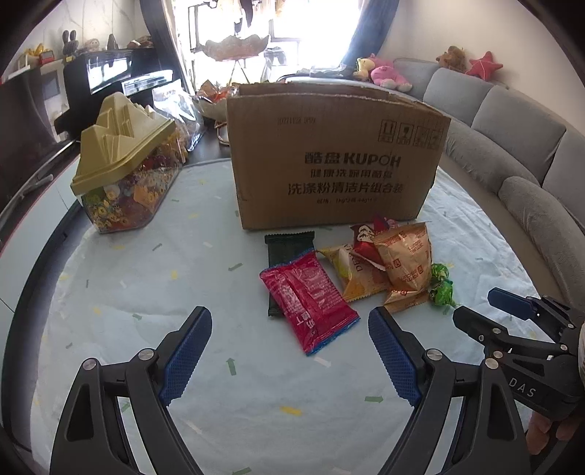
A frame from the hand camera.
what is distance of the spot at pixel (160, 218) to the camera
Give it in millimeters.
278 millimeters

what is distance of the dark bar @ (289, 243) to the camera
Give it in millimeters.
229 millimeters

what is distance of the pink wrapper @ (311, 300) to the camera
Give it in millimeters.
174 millimeters

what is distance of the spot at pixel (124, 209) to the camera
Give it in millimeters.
242 millimeters

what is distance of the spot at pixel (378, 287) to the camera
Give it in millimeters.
194 millimeters

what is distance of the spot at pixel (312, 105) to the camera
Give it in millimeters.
157 millimeters

